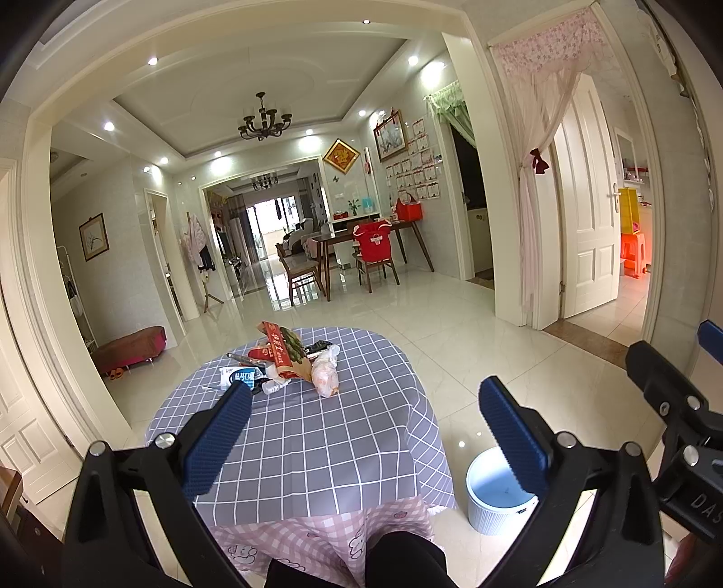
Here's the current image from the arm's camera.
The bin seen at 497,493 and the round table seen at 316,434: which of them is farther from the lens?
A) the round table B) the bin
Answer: B
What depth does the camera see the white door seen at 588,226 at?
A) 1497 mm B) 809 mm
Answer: A
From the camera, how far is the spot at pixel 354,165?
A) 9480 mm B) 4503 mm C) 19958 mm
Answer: B
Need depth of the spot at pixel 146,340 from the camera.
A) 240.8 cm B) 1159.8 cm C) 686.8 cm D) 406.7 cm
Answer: A
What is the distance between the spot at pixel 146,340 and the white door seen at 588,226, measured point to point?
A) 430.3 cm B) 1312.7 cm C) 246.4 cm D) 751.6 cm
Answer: A
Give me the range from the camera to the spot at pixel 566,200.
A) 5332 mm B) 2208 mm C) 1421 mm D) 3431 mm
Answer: C
